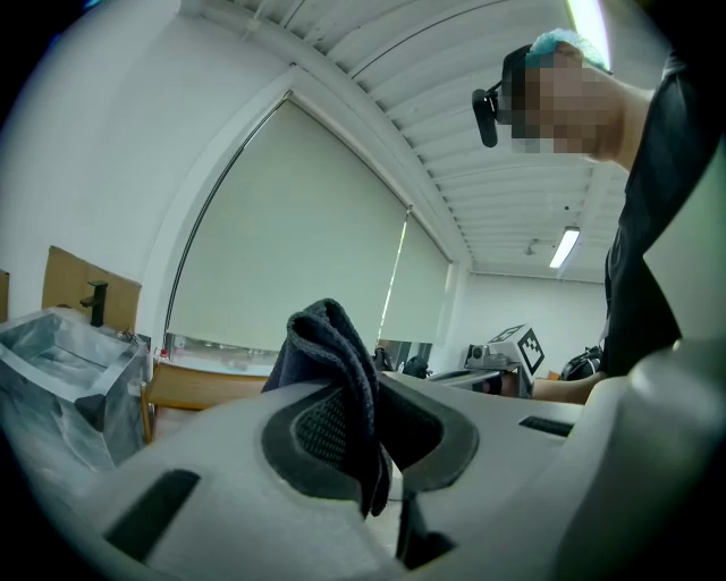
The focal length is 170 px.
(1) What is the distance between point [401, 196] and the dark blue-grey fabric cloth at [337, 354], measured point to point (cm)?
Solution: Roughly 212.7 cm in a straight line.
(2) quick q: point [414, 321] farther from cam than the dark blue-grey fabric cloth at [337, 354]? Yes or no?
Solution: yes
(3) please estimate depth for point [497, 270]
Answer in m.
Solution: The depth is 3.067 m.
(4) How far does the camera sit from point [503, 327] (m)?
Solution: Close to 2.768 m.
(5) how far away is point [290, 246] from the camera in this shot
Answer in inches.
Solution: It's 43.8 in away.
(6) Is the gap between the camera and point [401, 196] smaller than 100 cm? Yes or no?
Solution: no
